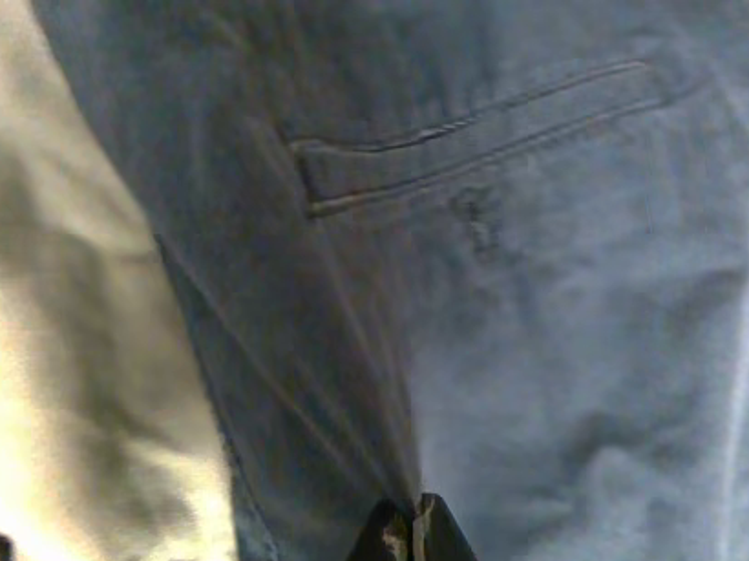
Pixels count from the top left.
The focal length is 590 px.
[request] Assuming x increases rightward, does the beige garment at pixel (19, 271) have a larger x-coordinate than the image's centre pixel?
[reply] no
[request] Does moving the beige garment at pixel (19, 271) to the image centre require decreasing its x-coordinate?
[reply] no
